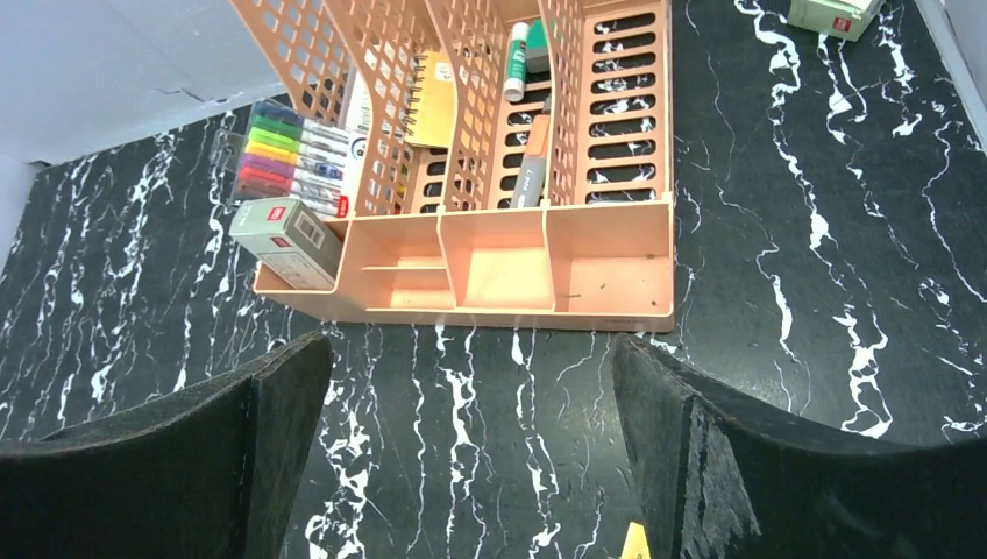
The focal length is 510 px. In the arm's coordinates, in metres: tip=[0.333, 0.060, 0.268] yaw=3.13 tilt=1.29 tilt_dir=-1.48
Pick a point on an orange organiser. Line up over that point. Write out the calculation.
Orange organiser: at (454, 261)
Where the gripper would land: (605, 434)
Offset right in the picture ≈ -0.094 m
Offset up in the picture ≈ 0.129 m
Picture right, in the arm's axes = (cos(yaw), sin(yaw)) = (cos(3.13), sin(3.13)) = (-1.000, 0.012)
Picture up, in the arm's axes = (-sin(yaw), cos(yaw)) = (-0.012, -1.000)
Move = offset right · picture right + offset up · picture up = -0.094 · (-1.000, 0.012) + 0.129 · (-0.012, -1.000) = (0.092, -0.130) m
New position = tip + move = (0.333, 0.060) + (0.092, -0.130) = (0.425, -0.070) m
Length of the move = √(0.092² + (-0.130)²) = 0.159 m
Lined up before moving (within 0.02 m)? 0.159 ≥ 0.02, so no
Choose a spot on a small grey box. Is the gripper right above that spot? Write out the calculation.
Small grey box: at (278, 230)
Where the gripper would land: (605, 434)
Offset right in the picture ≈ -0.200 m
Offset up in the picture ≈ 0.140 m
Picture right, in the arm's axes = (cos(yaw), sin(yaw)) = (cos(3.13), sin(3.13)) = (-1.000, 0.012)
Picture up, in the arm's axes = (-sin(yaw), cos(yaw)) = (-0.012, -1.000)
Move = offset right · picture right + offset up · picture up = -0.200 · (-1.000, 0.012) + 0.140 · (-0.012, -1.000) = (0.198, -0.142) m
New position = tip + move = (0.333, 0.060) + (0.198, -0.142) = (0.531, -0.082) m
Length of the move = √(0.198² + (-0.142)²) = 0.244 m
Lined up (within 0.02 m)? 0.244 ≥ 0.02, so no
